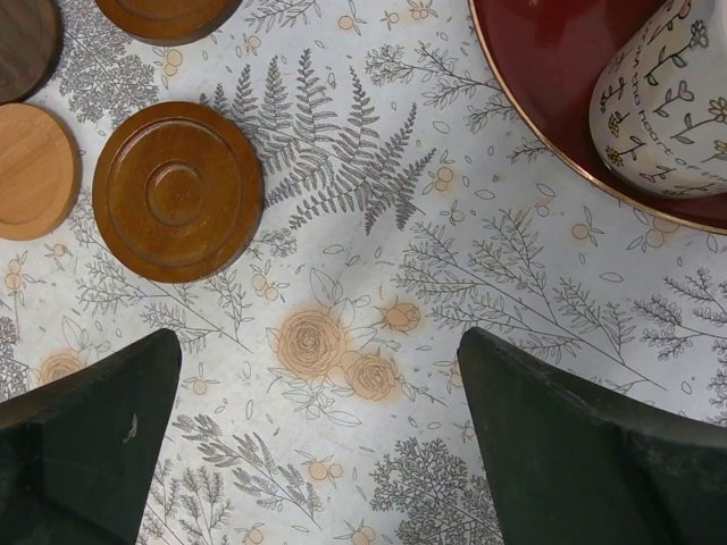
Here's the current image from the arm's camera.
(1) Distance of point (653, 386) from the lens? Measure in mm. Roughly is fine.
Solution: 273
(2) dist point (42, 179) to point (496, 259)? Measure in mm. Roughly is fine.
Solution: 288
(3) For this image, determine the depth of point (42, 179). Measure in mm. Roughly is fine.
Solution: 301
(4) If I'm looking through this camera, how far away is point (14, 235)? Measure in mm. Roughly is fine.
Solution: 305
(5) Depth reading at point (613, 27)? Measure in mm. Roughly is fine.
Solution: 270
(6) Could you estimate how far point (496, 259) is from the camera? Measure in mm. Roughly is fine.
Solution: 280
